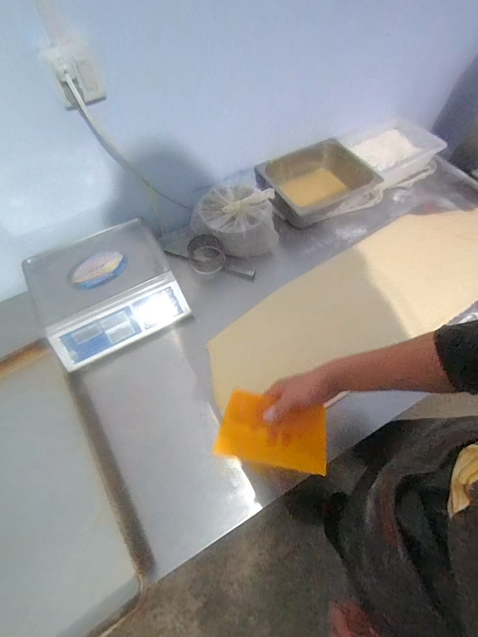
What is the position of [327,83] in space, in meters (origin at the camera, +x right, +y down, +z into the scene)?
(0.250, -0.665, 0.809)

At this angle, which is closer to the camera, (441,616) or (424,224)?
(441,616)

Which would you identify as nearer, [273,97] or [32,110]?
[32,110]

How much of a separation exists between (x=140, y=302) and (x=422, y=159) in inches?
41.65

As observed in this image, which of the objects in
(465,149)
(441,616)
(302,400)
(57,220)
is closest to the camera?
(441,616)

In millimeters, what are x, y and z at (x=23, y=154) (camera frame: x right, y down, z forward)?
(-493, -375, 653)

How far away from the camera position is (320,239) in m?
0.903

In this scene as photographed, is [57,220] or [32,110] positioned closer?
[32,110]

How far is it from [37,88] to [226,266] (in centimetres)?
54.9

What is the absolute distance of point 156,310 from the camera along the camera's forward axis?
738 mm

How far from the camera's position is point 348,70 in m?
0.774

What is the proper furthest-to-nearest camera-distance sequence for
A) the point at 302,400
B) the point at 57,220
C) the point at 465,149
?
the point at 465,149 → the point at 57,220 → the point at 302,400

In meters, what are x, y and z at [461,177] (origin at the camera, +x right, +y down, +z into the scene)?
(0.797, -0.505, 1.025)

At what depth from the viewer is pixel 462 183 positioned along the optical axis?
1.016 metres

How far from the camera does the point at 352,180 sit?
102.7 centimetres

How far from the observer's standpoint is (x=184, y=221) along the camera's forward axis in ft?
2.980

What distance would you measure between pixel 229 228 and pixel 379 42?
0.537 meters

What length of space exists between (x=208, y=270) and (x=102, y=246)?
0.297 m

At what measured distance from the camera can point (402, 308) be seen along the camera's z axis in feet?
2.884

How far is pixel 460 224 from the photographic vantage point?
2.992 ft

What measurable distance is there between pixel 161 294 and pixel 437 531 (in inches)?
26.12

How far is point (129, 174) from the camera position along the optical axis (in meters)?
0.739

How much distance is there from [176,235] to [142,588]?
84.9cm
